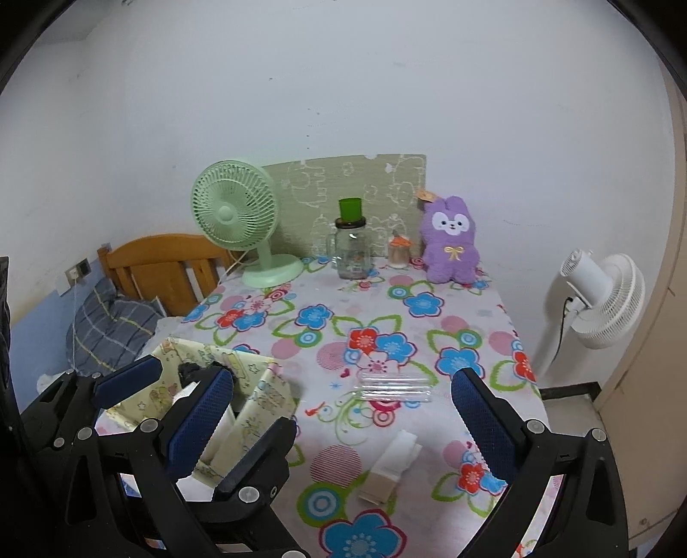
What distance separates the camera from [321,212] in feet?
2.334

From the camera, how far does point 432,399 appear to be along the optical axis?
324 mm

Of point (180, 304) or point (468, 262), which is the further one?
point (180, 304)

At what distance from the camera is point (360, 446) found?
0.279 m

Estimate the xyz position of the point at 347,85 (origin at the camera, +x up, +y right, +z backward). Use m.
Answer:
(0.522, 0.015, -0.511)

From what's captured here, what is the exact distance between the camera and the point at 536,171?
511mm

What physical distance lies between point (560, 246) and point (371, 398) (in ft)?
2.402

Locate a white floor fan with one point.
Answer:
(601, 296)

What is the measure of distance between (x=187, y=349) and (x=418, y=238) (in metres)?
0.612

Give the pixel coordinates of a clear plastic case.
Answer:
(395, 386)

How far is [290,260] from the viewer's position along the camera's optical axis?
72.0 cm

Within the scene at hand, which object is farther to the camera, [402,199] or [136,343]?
[136,343]

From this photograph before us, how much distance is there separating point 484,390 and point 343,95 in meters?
0.695

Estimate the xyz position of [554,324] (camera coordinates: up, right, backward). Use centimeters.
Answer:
(-11.0, 76.6, -72.2)

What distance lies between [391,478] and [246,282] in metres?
0.580

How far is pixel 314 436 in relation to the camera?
0.297 metres

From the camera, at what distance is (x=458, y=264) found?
550mm

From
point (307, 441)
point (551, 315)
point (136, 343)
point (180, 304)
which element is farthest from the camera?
point (180, 304)

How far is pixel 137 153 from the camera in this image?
68.1 cm
